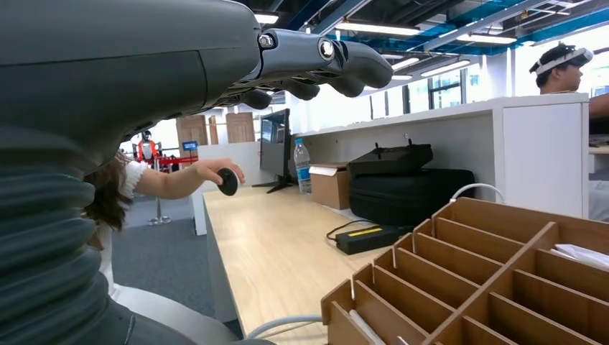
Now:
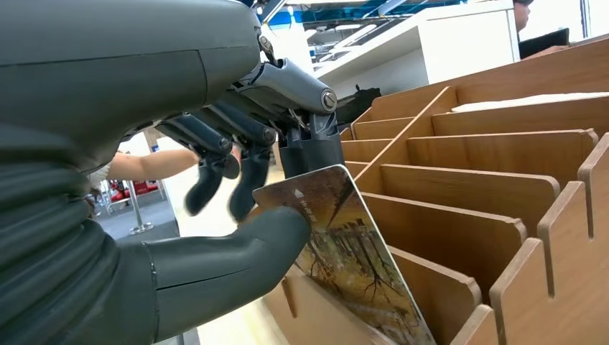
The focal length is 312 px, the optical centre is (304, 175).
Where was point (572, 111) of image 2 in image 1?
out of view
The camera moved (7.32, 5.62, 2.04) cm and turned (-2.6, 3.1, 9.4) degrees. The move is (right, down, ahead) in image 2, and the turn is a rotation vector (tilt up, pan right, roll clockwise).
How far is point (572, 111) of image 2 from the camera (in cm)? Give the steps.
Same point in image 1: out of view, so can't triangulate
Estimated depth ~ 13.8 cm
